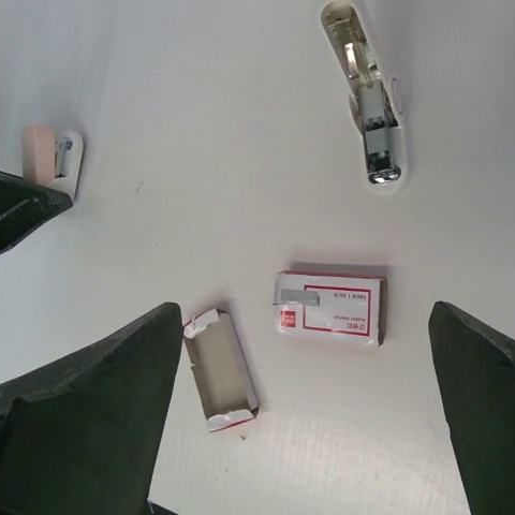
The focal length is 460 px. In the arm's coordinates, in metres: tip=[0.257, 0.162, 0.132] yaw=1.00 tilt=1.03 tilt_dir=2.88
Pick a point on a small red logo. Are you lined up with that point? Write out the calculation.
Small red logo: pixel (289, 315)
Going straight down, the gripper lands at: (408, 301)
Offset right in the image ≈ -0.071 m
Offset up in the image ≈ -0.010 m
Image right, in the arm's axes = (cos(yaw), sin(yaw)) = (cos(1.00), sin(1.00)) = (0.540, 0.841)
Image up, in the arm's axes = (-sin(yaw), cos(yaw)) = (-0.841, 0.540)
Move = offset right × image right + offset up × image up = -0.071 × (0.540, 0.841) + (-0.010) × (-0.841, 0.540) = (-0.030, -0.065) m
Target = tip + move = (0.257, 0.162) + (-0.030, -0.065) = (0.227, 0.097) m
Length of the move = √((-0.030)² + (-0.065)²) = 0.072 m
Lined up (within 0.02 m)? 0.072 ≥ 0.02, so no
